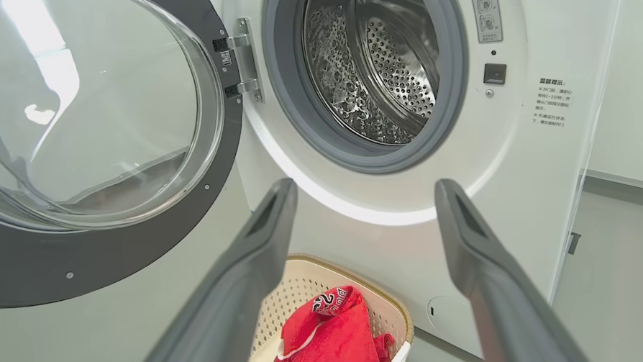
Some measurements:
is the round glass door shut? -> No, the door is swung open.
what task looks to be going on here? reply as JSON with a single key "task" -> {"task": "moving laundry between the basket and the washing machine"}
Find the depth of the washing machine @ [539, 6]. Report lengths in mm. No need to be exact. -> 292
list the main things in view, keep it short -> washing machine with round door, basket, red cloth, two gripper fingers
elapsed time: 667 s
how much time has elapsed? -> 667 s
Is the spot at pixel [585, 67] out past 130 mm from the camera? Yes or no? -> yes
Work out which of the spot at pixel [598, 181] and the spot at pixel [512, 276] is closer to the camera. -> spot at pixel [512, 276]
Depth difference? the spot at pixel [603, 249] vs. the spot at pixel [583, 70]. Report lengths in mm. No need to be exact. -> 411
